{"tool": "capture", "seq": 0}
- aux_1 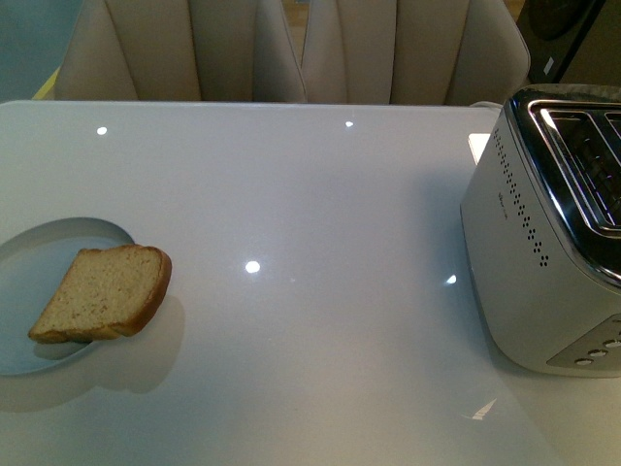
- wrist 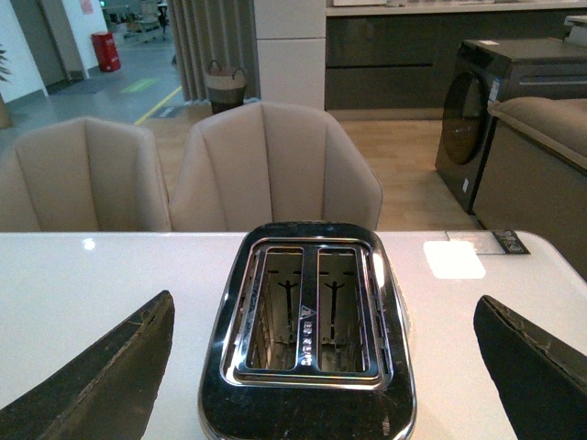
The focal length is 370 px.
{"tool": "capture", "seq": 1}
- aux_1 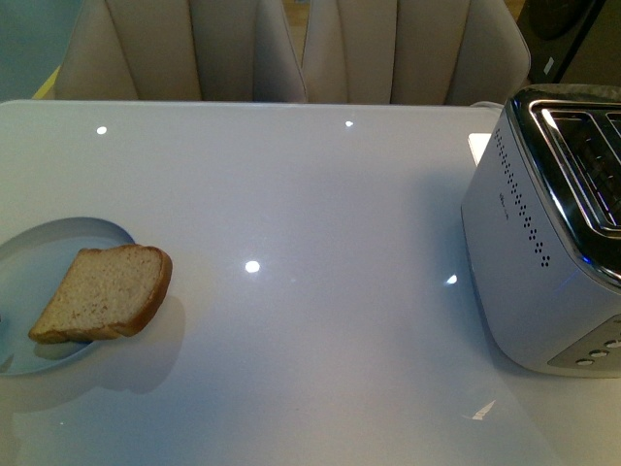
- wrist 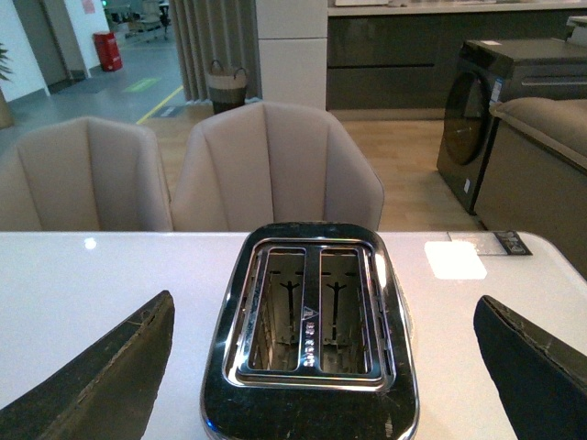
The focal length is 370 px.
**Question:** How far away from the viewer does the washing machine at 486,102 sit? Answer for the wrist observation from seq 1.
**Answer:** Roughly 189.4 centimetres.

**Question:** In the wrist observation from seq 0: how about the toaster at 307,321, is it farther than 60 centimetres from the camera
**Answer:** No

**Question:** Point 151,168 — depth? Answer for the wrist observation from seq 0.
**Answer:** Depth: 80.3 centimetres.

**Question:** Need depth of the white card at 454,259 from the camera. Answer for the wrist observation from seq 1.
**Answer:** It's roughly 65.2 centimetres from the lens.

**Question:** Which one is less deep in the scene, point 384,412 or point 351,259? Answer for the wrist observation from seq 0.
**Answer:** It's point 384,412.

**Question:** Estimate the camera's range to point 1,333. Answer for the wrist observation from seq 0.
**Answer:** 53.9 centimetres from the camera.

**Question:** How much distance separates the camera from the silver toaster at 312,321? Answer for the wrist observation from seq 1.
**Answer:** It's about 29.2 centimetres away.

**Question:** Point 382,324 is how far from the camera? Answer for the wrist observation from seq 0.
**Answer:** Close to 29.1 centimetres.

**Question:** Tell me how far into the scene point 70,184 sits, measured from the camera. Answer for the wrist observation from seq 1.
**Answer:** Depth: 87.3 centimetres.

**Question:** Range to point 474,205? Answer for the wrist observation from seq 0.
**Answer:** 208.5 centimetres or so.

